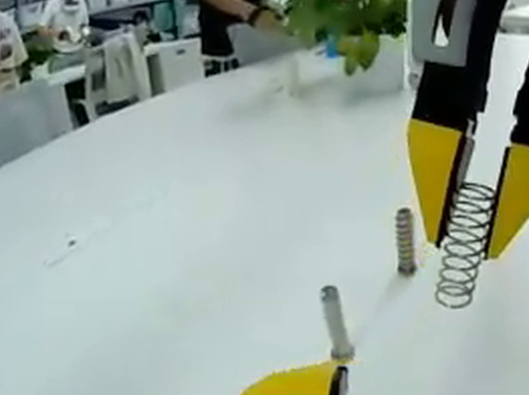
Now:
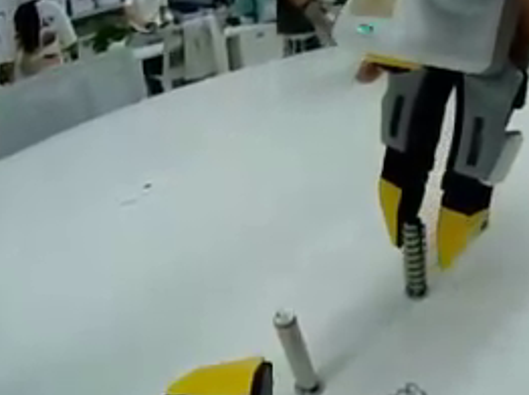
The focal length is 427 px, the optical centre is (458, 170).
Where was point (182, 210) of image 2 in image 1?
[108, 269]
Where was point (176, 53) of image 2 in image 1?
[98, 75]
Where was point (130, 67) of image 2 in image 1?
[51, 93]
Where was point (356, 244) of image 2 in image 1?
[284, 303]
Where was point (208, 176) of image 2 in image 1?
[131, 227]
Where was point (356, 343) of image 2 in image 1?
out of view
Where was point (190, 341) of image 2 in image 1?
out of view
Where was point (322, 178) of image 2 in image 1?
[244, 225]
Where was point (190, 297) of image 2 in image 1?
[127, 373]
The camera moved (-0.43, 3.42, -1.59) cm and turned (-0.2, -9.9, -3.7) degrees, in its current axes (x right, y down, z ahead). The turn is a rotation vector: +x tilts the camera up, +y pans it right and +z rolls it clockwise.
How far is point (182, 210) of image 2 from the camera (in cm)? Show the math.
Same point in image 1: (108, 269)
Lens distortion: too large to triangulate
Estimated depth ≈ 37.6 cm
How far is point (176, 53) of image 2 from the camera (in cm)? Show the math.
Same point in image 1: (98, 75)
Lens distortion: too large to triangulate
Estimated depth ≈ 225.1 cm
